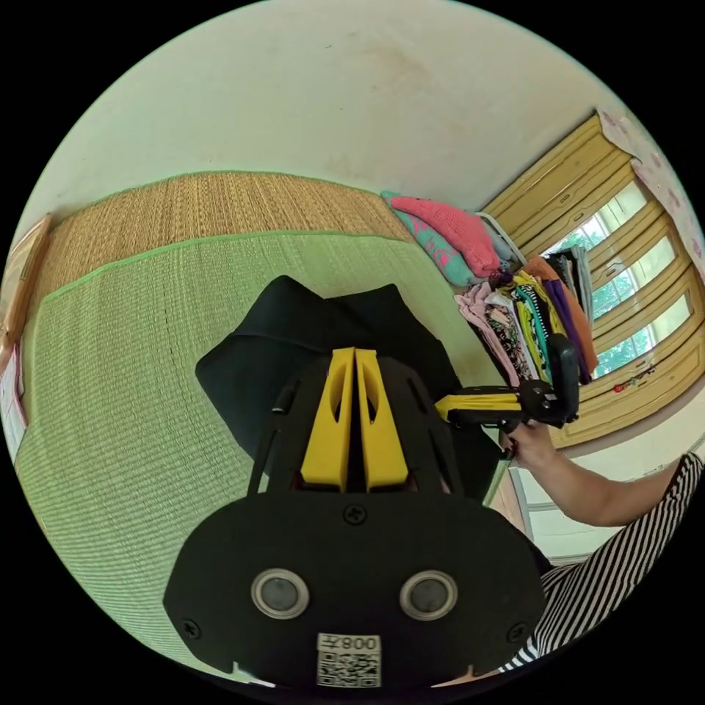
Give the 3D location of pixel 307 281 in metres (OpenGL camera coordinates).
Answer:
(-0.076, 0.125, -0.315)

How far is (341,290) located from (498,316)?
0.523 m

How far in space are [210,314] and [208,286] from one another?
0.152 feet

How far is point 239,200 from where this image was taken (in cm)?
30.0

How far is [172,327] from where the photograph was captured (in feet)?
0.602

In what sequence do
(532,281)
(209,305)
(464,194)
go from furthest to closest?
(464,194), (532,281), (209,305)

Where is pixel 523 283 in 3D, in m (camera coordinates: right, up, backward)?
(0.538, 0.242, -0.501)

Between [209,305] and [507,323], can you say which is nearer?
[209,305]

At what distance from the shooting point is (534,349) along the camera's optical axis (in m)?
0.505

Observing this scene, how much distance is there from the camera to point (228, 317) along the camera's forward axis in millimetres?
227

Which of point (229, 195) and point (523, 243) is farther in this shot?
point (523, 243)

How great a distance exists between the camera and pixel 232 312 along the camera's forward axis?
0.232 meters

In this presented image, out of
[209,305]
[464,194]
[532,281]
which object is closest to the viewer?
[209,305]

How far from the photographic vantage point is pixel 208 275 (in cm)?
22.8

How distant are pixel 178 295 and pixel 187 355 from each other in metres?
0.086

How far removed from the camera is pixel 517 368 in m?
0.550

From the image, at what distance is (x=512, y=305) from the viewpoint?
0.535 m

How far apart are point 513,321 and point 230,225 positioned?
30.40 inches

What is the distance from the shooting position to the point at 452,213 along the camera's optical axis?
648mm

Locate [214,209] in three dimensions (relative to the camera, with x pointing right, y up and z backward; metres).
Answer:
(-0.259, 0.274, -0.266)

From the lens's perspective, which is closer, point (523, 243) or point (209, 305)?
point (209, 305)

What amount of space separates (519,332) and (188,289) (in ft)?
2.635

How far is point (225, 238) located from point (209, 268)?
0.235 feet
